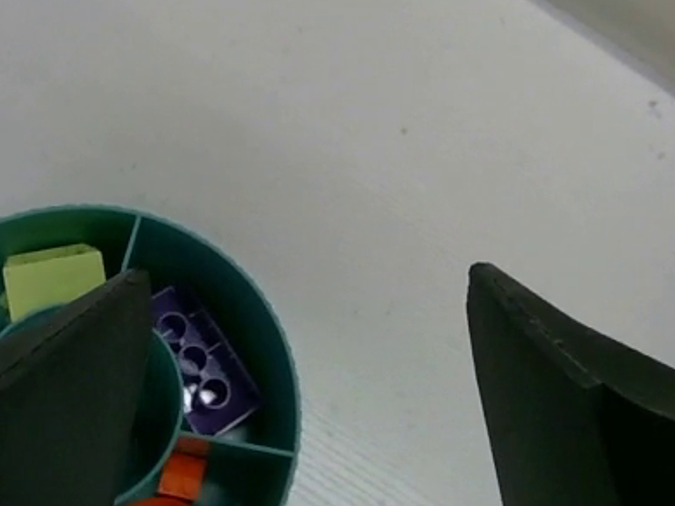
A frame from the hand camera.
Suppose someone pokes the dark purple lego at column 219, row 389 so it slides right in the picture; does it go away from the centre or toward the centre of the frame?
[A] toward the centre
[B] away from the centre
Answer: A
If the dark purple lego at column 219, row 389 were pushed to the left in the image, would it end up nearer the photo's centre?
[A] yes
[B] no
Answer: B
